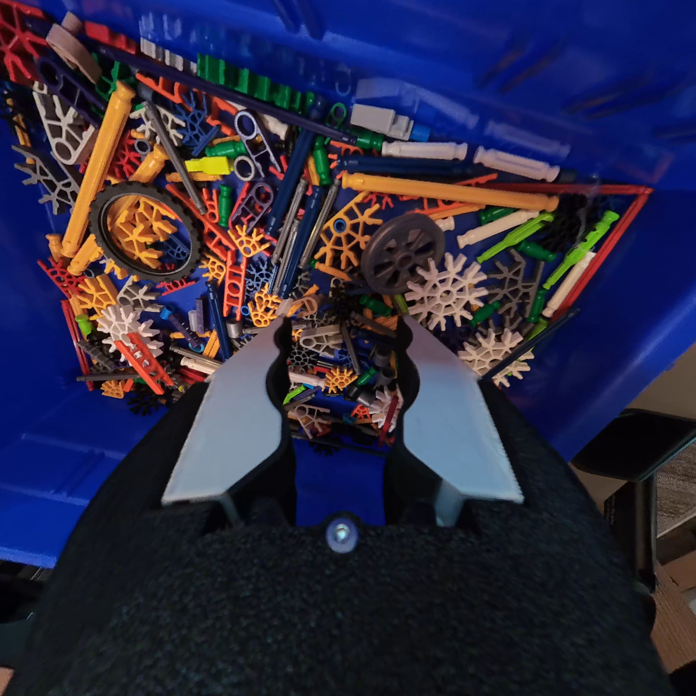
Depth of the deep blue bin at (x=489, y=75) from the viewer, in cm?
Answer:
about 6.7 centimetres
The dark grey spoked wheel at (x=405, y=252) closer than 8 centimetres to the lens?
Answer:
nope
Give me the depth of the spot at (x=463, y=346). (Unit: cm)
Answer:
about 15.9 centimetres
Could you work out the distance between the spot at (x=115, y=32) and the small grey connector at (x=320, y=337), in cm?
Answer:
about 13.4 centimetres
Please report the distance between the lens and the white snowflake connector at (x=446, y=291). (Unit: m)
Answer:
about 0.143 metres
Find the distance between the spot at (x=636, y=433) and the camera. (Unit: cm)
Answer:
about 18.8 centimetres
